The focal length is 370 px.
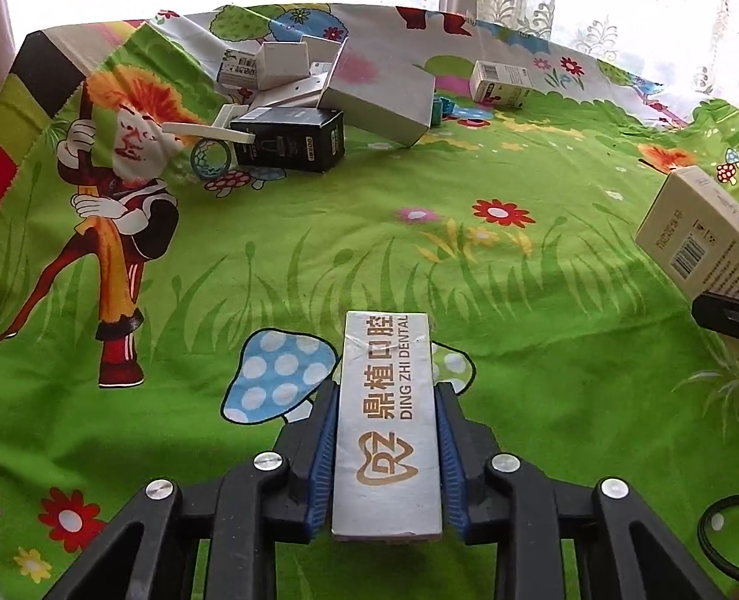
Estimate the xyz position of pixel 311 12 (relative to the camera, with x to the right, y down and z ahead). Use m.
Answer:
(-0.078, -0.366, 0.365)

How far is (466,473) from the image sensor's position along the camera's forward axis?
0.238ft

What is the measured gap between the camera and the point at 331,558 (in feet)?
0.333

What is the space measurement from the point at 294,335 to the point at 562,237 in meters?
0.175

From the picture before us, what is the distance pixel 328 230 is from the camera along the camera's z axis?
215 millimetres

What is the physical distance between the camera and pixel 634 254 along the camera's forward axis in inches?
8.07

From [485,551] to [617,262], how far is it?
18.9cm

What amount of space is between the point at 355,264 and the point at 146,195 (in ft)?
0.541

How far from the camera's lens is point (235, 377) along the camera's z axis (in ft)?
0.487

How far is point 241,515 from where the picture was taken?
0.197 ft

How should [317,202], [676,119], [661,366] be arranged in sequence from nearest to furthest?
[661,366]
[317,202]
[676,119]

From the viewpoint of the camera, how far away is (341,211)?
9.00 inches

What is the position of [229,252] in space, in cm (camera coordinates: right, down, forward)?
(-8.2, -2.7, 20.4)

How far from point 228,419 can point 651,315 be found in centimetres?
22.2

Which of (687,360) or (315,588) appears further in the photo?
(687,360)

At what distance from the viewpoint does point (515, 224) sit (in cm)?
22.2

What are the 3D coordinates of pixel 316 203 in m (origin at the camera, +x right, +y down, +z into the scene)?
(-0.035, -0.063, 0.236)

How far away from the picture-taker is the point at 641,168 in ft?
1.004

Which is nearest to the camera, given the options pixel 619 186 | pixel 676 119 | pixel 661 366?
pixel 661 366

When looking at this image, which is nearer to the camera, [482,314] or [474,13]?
[482,314]

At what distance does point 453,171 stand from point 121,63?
289 millimetres

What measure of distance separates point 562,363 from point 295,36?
1.442ft

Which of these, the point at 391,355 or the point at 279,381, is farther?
the point at 279,381
